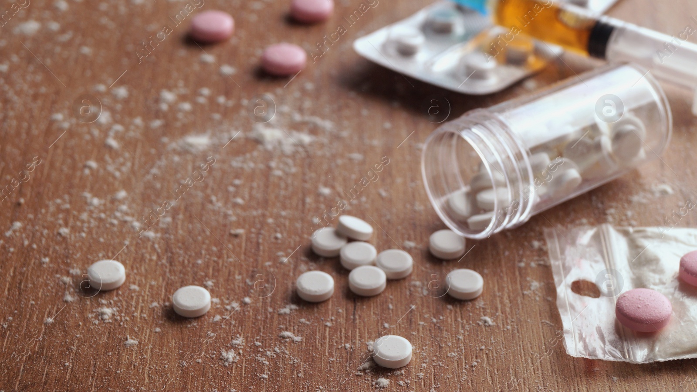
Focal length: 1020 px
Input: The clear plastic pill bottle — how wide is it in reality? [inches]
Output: 0.9 inches
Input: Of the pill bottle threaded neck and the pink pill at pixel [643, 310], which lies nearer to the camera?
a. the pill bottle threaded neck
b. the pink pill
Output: b
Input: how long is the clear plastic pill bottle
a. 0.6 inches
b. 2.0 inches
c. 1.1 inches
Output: b
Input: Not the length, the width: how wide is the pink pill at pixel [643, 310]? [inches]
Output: 0.4 inches
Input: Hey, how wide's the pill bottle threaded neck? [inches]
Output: 0.9 inches
